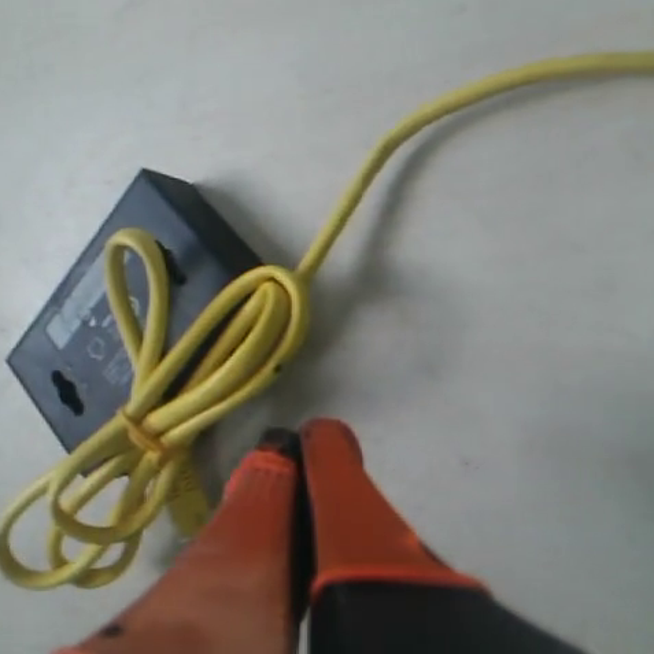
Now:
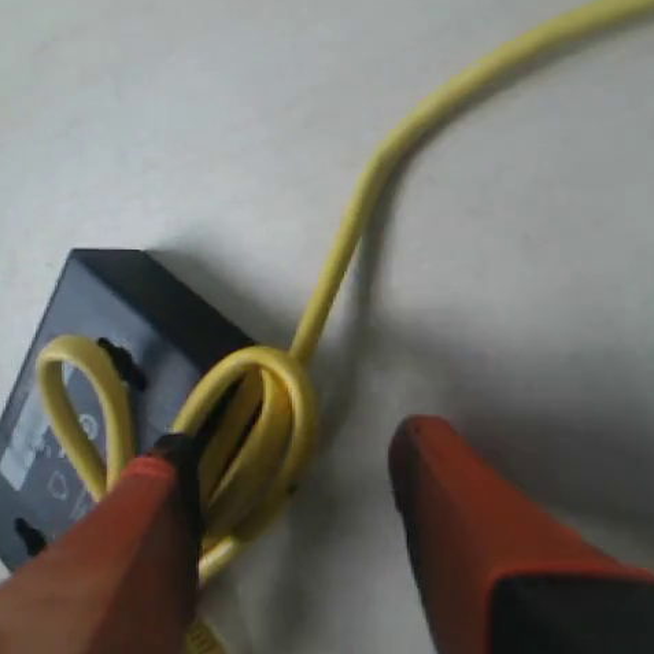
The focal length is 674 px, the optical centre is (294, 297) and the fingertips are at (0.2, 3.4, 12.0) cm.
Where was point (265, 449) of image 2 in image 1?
[264, 338]
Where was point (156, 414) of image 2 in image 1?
[188, 304]
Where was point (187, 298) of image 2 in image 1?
[220, 224]
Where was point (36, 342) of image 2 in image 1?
[100, 233]
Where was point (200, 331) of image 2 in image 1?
[231, 248]
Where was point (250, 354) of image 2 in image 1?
[267, 270]
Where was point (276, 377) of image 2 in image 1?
[283, 289]
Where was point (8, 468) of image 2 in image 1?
[55, 330]
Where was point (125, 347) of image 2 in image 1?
[172, 250]
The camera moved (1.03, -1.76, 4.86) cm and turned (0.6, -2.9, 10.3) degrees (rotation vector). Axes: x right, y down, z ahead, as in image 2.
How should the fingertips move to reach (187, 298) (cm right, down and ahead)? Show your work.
Same point in image 1: (220, 224)
Lens distortion: small
Corrected for the turn = (220, 224) rotated by (-0.6, 2.9, -10.3) degrees = (243, 243)
Shift in x = 243 - 187 = 56 px
Pixels from centre = 243 - 294 = -51 px
Depth = (focal length * move right - pixels from centre * move ahead) / shift = (674 * 1.03 - (-51) * 4.86) / 56 = (694.22 - (-247.86)) / 56 = 942.08 / 56 = 16.8 cm
Right of the camera = (x - centre x) * depth / focal length = (187 - 294) * 16.8 / 674 = -2.7 cm
Down from the camera = (y - centre y) * depth / focal length = (298 - 297) * 16.8 / 674 = 0.0 cm
Offset = (right, down, depth) - fingertips = (-2.7, 0.0, 16.8) - (0.2, 3.4, 12.0) = (-2.9, -3.4, 4.8) cm
Would closing now pinch that exact spot? no
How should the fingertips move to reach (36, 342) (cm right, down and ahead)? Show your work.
Same point in image 1: (100, 233)
Lens distortion: small
Corrected for the turn = (100, 233) rotated by (-0.6, 2.9, -10.3) degrees = (129, 273)
Shift in x = 129 - 36 = 93 px
Pixels from centre = 129 - 294 = -165 px
Depth = (focal length * move right - pixels from centre * move ahead) / shift = (674 * 1.03 - (-165) * 4.86) / 93 = (694.22 - (-801.9)) / 93 = 1496.12 / 93 = 16.1 cm
Right of the camera = (x - centre x) * depth / focal length = (36 - 294) * 16.1 / 674 = -6.2 cm
Down from the camera = (y - centre y) * depth / focal length = (342 - 297) * 16.1 / 674 = 1.1 cm
Offset = (right, down, depth) - fingertips = (-6.2, 1.1, 16.1) - (0.2, 3.4, 12.0) = (-6.4, -2.3, 4.1) cm
Would closing now pinch that exact spot? no
